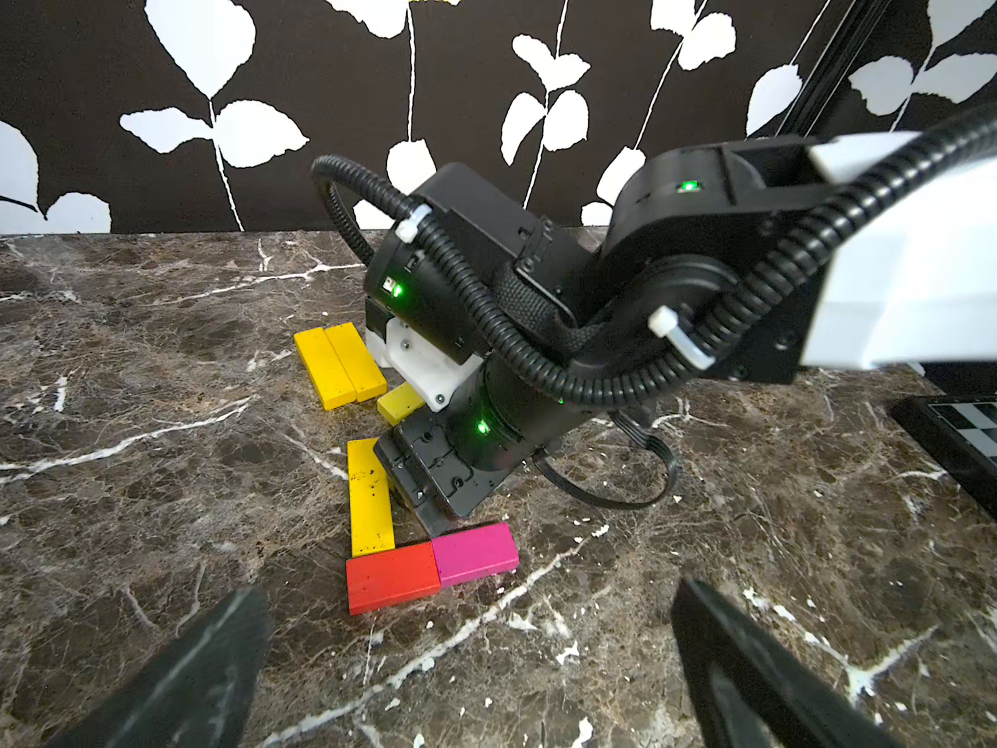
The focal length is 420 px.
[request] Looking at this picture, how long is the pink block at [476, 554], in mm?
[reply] 59 millimetres
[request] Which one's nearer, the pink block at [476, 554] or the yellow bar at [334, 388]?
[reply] The pink block
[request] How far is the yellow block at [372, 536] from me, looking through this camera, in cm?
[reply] 29.8 centimetres
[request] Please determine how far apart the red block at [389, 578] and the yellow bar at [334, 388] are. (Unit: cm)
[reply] 16.7 centimetres
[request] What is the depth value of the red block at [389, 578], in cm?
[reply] 28.0 centimetres
